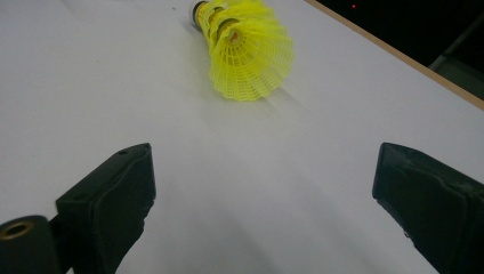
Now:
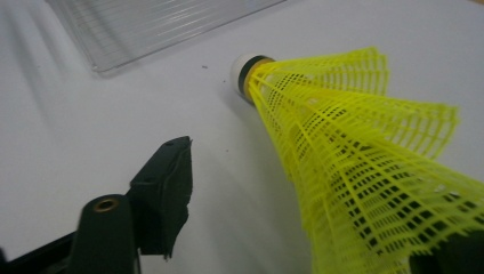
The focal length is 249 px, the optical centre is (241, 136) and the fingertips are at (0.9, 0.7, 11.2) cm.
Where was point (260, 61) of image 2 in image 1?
[203, 2]
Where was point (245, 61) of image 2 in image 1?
[196, 3]
